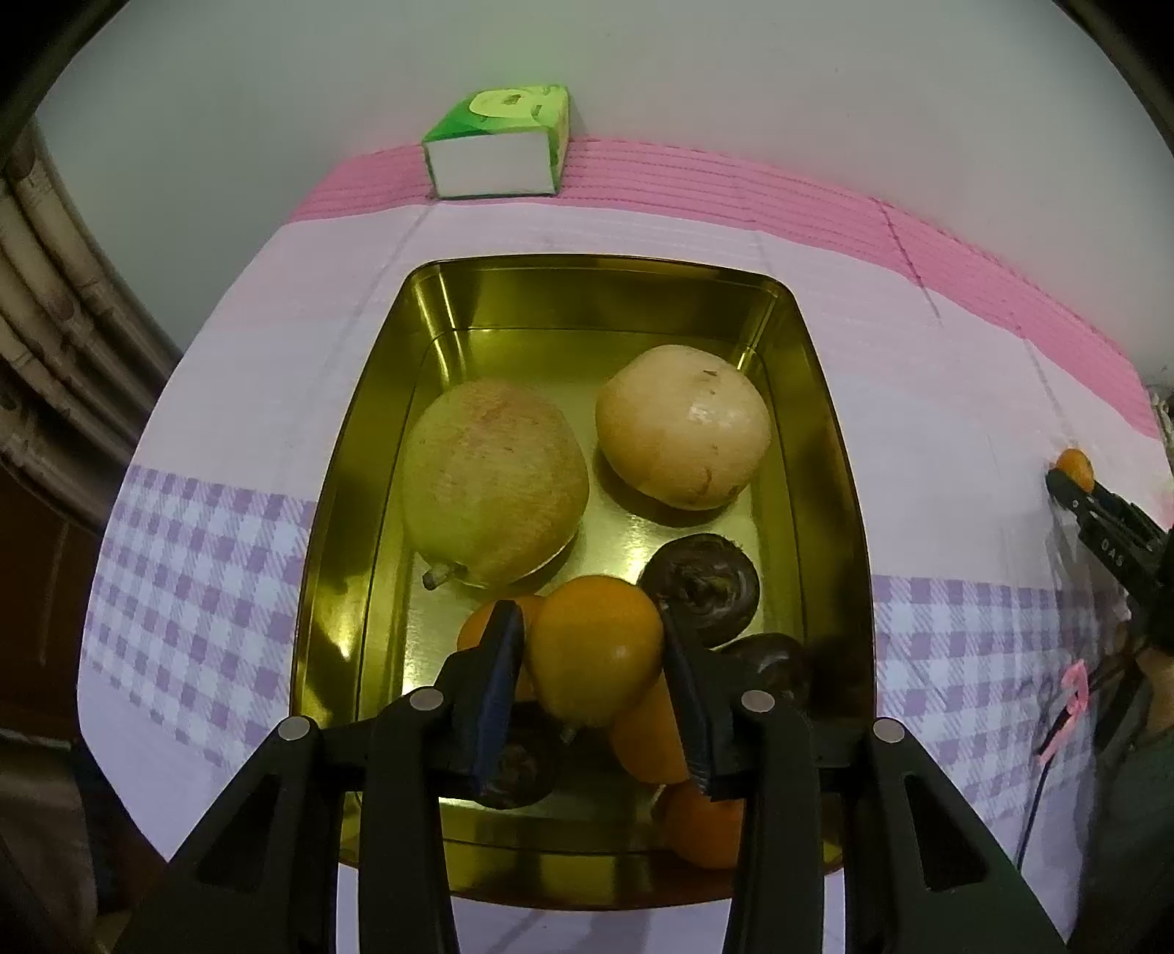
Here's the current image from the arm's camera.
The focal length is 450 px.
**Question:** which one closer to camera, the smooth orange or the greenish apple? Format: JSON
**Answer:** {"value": "smooth orange"}

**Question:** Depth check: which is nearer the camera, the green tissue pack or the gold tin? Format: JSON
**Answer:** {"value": "gold tin"}

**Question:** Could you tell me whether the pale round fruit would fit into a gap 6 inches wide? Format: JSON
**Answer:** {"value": true}

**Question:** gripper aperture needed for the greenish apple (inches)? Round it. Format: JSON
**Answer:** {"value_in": 2}

